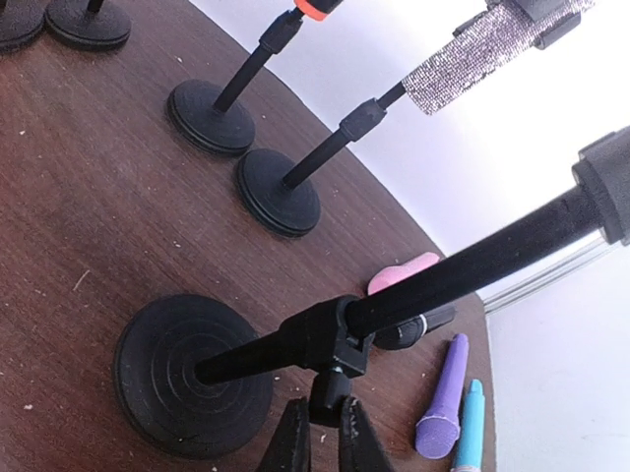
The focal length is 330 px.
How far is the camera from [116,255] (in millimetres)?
203

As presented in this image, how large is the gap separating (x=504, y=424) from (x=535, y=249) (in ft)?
2.129

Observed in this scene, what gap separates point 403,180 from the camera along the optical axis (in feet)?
2.040

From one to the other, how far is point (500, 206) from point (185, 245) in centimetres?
58.8

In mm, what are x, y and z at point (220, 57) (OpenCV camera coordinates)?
(-146, -258, 428)

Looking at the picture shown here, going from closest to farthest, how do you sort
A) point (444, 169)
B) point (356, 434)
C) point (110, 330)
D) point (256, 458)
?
point (356, 434) → point (110, 330) → point (256, 458) → point (444, 169)

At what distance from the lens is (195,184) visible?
0.287 meters

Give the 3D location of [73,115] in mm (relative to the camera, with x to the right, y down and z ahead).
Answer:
(-211, -101, 219)

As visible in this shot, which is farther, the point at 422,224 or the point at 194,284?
the point at 422,224

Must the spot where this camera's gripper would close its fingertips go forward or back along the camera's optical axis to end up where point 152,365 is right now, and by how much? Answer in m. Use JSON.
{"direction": "forward", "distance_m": 0.079}

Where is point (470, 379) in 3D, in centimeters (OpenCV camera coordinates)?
(24.8, 24.0, 47.9)

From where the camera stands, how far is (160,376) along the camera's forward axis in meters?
0.171

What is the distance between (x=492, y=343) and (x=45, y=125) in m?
0.855

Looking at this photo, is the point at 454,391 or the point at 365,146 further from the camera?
the point at 365,146

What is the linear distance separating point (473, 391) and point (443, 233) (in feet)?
1.117

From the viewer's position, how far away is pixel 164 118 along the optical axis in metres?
0.298

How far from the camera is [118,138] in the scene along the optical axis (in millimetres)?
247

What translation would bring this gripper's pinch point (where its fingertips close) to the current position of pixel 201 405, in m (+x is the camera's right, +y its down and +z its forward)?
(-0.075, 0.051, 0.086)

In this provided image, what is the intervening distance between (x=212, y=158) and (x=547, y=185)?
60.0 cm

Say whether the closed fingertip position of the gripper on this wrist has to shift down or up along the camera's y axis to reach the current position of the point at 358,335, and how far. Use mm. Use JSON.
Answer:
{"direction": "up", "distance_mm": 21}

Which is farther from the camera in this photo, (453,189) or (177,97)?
(453,189)

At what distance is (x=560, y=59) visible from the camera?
1.342 feet

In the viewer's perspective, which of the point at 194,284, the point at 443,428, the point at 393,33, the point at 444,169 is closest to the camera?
the point at 194,284

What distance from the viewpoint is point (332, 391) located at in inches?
3.73

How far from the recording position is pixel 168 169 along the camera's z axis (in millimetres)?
273

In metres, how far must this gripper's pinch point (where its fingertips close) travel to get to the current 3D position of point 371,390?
0.249

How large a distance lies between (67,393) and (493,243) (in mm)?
215
